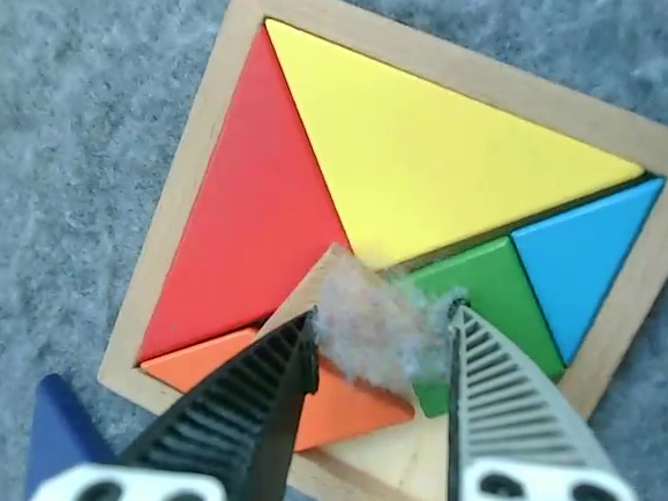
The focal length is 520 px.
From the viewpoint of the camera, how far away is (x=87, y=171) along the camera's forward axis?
0.498 feet

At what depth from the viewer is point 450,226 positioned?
12.6 cm

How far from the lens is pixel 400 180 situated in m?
0.127

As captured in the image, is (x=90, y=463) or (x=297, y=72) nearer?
(x=297, y=72)

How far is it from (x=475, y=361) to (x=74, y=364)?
0.121 metres

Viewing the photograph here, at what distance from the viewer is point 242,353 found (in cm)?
10.9

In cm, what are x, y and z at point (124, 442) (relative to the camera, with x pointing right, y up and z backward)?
(-6.4, -5.8, -15.9)

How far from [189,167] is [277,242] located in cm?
3.1

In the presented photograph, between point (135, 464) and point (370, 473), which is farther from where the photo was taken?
point (370, 473)

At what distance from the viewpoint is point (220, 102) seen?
0.440ft

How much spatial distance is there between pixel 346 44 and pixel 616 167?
0.227 feet

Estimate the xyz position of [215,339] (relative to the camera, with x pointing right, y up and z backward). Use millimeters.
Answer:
(-32, -24, -140)

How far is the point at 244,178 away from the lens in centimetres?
13.4

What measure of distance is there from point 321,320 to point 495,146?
5.8 cm

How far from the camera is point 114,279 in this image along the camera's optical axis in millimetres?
154

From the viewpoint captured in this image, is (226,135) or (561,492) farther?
(226,135)

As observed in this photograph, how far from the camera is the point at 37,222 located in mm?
157
